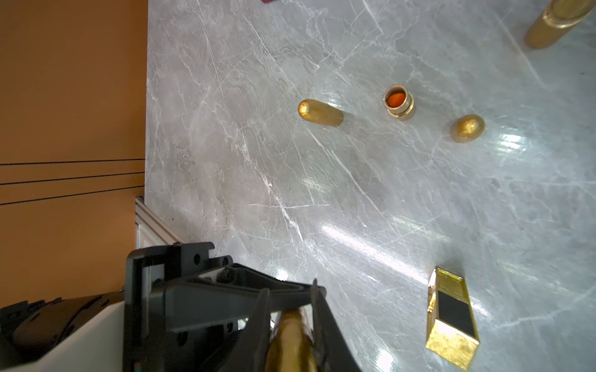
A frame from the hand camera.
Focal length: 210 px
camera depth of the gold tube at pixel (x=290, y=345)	7.2 cm
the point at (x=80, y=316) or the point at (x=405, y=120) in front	The point at (x=80, y=316)
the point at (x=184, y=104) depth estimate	39.7 cm
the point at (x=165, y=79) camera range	42.3 cm
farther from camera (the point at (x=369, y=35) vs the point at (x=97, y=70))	The point at (x=97, y=70)
